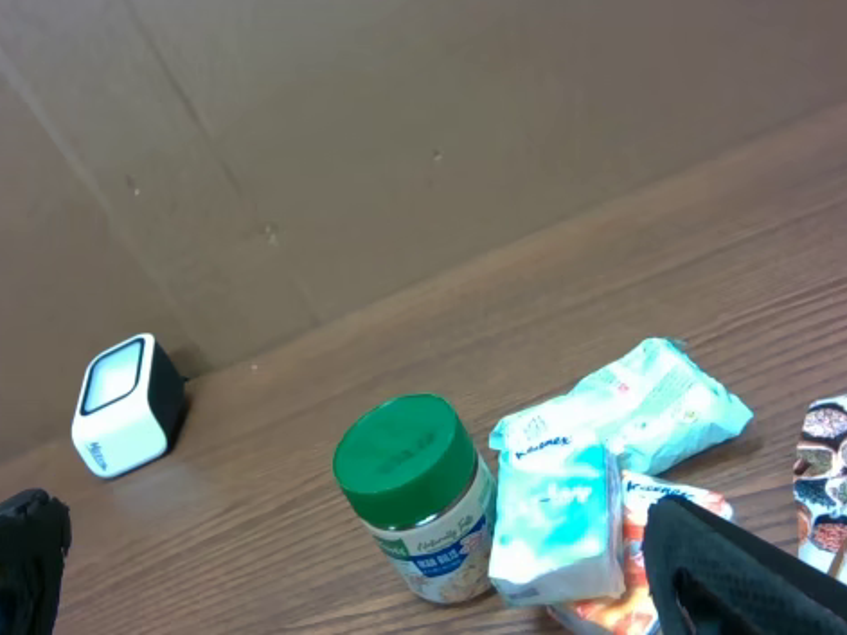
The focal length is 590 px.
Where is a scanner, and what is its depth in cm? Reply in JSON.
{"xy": [124, 405], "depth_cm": 56.1}
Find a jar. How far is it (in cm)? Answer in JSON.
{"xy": [418, 497], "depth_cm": 25.2}
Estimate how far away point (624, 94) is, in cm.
54.2
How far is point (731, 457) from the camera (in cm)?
28.3
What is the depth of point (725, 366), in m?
0.334
